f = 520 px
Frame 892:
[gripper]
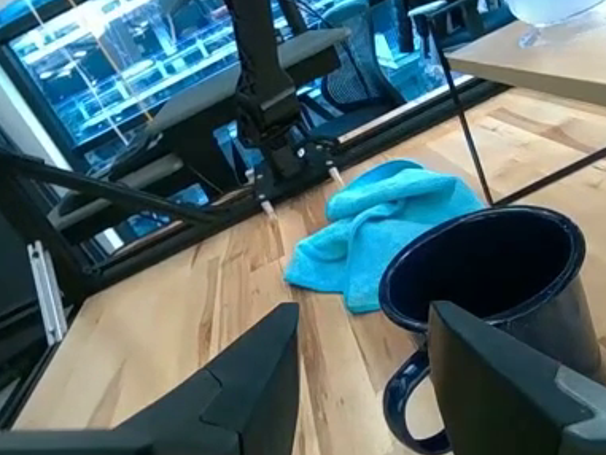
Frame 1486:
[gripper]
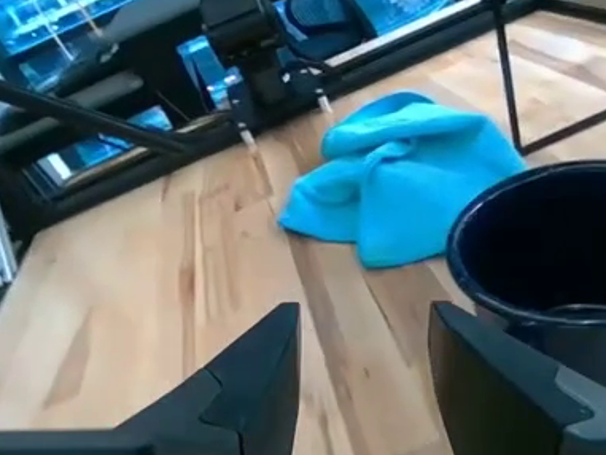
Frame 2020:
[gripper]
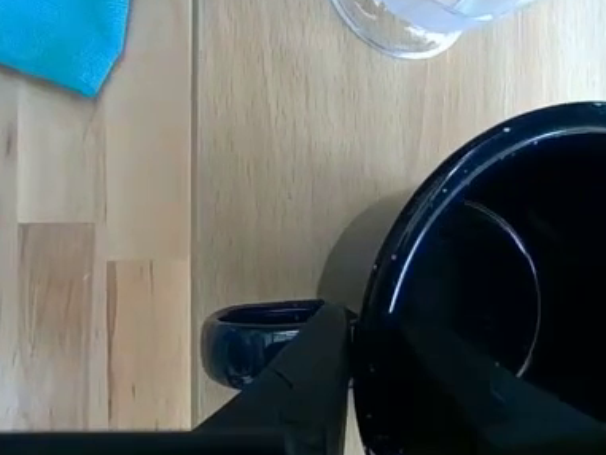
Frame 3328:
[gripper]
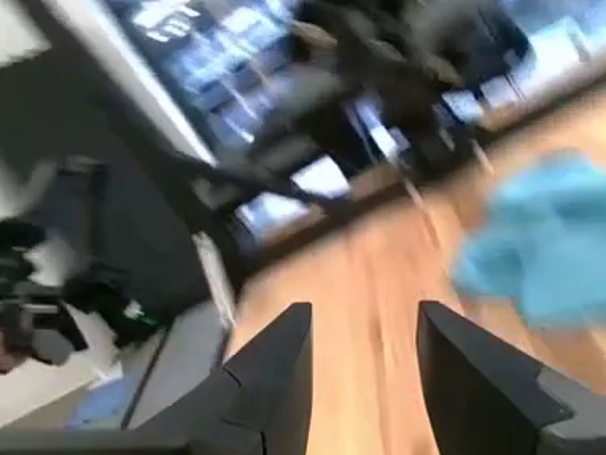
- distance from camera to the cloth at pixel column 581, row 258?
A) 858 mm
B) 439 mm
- B)
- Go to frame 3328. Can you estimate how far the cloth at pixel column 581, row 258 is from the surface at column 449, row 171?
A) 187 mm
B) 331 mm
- B)
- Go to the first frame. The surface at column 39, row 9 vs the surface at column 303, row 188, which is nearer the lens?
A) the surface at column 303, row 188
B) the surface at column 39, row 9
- A)
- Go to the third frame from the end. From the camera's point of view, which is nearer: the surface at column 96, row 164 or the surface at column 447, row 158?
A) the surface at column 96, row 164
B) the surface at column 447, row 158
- B)
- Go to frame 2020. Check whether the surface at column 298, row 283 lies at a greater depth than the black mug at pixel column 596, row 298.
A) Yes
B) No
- A)
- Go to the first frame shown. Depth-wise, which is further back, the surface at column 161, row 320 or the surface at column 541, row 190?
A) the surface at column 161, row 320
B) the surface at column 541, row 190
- A)
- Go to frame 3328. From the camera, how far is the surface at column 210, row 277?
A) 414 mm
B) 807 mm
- B)
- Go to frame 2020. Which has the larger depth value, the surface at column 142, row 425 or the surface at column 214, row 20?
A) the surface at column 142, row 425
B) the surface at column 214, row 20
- A)
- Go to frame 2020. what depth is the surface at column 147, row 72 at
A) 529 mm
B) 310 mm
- B)
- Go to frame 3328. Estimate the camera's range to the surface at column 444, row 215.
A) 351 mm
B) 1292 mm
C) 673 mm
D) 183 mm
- C)
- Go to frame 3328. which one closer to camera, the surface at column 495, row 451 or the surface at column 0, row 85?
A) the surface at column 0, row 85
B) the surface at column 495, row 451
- B)
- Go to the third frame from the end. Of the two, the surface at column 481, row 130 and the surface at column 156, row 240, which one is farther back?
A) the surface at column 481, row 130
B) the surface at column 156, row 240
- B)
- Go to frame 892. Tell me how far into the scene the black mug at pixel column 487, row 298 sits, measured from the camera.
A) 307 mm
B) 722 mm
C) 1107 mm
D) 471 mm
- A)
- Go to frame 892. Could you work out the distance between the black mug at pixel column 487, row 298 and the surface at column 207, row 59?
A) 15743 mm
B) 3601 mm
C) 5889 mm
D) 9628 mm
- B)
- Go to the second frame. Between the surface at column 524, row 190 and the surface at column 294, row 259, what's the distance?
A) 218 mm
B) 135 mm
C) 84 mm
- A)
